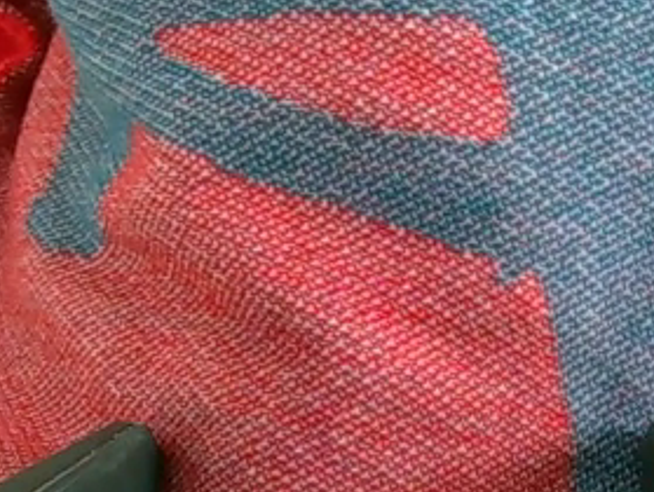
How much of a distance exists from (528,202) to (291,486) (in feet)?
0.199

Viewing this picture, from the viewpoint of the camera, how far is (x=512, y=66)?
153 millimetres

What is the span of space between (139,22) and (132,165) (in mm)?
26

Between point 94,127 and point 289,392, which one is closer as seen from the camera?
point 289,392

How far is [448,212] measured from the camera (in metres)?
0.152

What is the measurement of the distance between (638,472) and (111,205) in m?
0.116

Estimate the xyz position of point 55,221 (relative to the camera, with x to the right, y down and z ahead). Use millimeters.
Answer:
(-60, -5, 213)

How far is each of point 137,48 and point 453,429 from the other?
89 mm

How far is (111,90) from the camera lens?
0.606 ft

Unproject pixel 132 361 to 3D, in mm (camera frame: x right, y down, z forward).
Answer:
(-36, 22, 174)

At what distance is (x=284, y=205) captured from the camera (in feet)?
0.521

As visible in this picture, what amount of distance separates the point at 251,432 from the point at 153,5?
79mm

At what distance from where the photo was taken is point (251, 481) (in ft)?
0.493

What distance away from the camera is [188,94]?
16.7cm

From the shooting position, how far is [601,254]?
5.91 inches

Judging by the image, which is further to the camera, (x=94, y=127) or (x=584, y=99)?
(x=94, y=127)

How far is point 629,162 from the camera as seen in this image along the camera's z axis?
0.499 ft

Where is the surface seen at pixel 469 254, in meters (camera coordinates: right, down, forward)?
(0.024, 0.001, 0.151)

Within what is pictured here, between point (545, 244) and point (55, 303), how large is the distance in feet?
0.347

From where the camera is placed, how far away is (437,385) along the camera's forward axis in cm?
14.6
